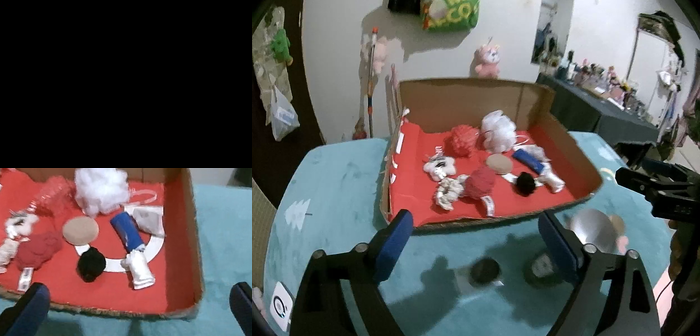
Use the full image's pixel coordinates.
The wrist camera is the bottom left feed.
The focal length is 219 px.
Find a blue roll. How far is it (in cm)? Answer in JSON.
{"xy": [126, 233], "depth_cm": 30.7}
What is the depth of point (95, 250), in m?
0.27
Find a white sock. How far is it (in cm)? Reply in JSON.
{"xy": [140, 270], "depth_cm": 25.6}
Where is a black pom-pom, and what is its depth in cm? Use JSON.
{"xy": [91, 264], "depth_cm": 25.8}
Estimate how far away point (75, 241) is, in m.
0.30
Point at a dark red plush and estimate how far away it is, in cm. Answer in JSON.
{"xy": [39, 251], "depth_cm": 26.6}
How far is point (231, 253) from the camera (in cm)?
30.0
